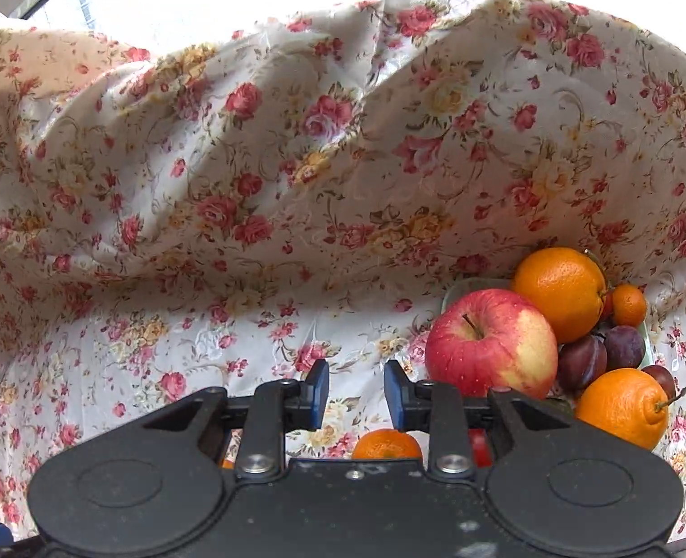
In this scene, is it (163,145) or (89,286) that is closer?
(163,145)

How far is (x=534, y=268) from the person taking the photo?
190 millimetres

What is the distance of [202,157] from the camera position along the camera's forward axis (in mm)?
184

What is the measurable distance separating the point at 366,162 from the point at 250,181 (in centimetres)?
7.4

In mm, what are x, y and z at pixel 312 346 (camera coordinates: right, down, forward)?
(-22, 48, 237)

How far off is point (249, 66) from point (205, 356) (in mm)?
206

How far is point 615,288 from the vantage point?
0.21m

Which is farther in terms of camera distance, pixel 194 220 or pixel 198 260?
pixel 198 260

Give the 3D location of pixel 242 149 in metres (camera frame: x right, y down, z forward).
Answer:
(-0.061, -0.078, 0.186)

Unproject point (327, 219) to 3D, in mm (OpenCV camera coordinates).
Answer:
(-10, -39, 217)

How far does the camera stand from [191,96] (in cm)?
18.2

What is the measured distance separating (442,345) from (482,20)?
0.18 m

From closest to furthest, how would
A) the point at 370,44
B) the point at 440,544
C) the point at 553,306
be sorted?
the point at 440,544 < the point at 370,44 < the point at 553,306

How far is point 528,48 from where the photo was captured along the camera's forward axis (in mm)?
137

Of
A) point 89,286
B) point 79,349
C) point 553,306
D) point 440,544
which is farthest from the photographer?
point 89,286

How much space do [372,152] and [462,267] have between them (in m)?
0.11

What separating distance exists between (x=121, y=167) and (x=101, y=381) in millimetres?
184

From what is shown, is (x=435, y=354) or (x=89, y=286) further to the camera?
(x=89, y=286)

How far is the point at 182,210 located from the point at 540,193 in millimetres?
231

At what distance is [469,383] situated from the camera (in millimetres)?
150

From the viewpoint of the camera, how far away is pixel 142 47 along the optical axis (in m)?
0.21

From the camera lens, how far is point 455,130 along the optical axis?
0.17 meters

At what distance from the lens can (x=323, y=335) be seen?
0.24 metres
